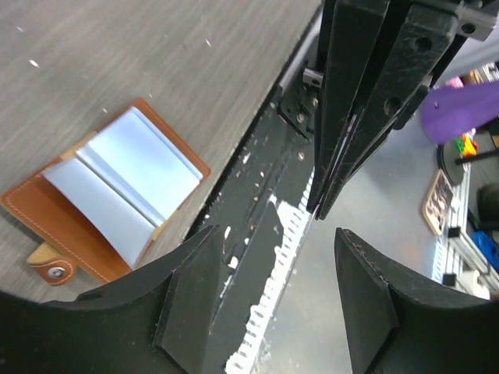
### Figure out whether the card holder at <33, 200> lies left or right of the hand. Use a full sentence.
To reach the card holder at <33, 200>, the hand has to go left.

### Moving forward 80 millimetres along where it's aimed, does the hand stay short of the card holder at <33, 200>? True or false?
false

